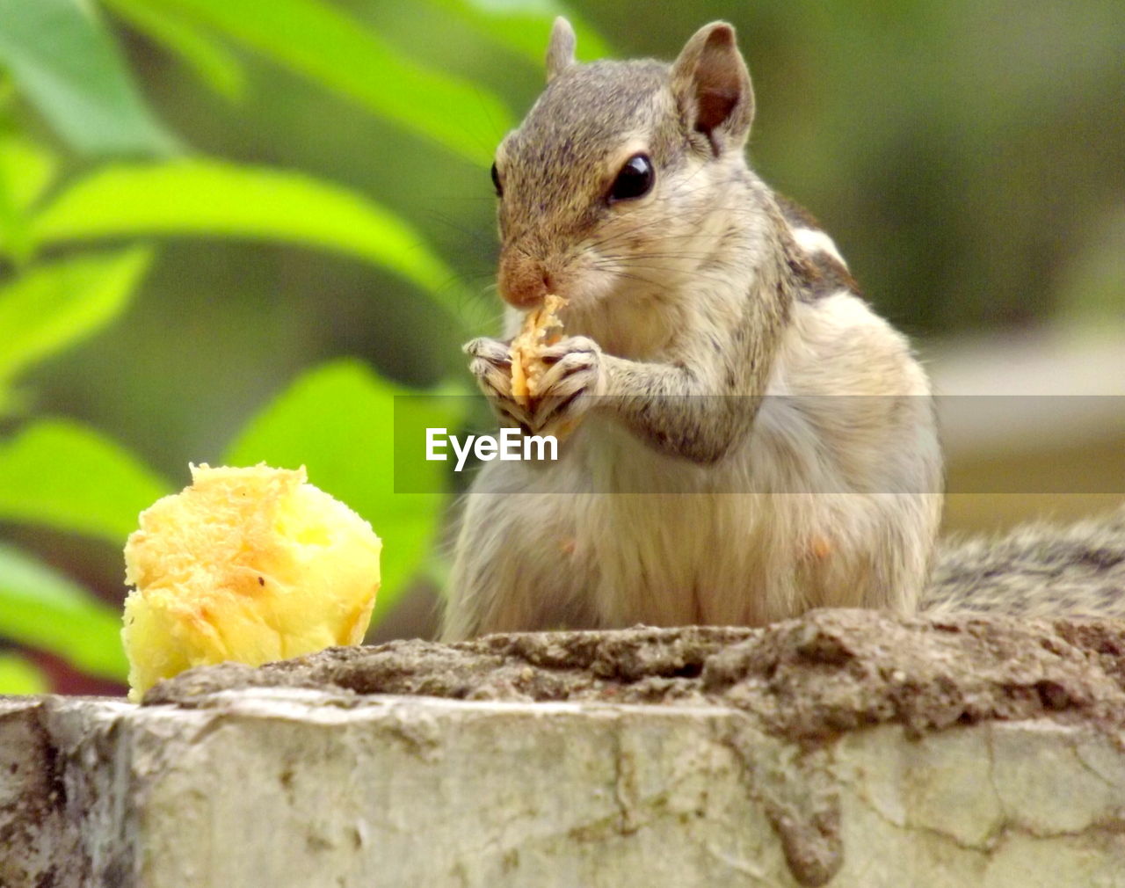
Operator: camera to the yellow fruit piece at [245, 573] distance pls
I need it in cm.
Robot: 38.7 cm
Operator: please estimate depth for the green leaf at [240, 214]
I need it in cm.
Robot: 47.0 cm
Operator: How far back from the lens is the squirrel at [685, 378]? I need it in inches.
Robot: 18.2 in
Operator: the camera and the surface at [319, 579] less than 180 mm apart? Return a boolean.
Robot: False
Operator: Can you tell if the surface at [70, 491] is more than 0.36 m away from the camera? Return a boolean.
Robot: True
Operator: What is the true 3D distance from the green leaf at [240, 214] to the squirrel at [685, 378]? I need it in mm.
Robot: 86 mm
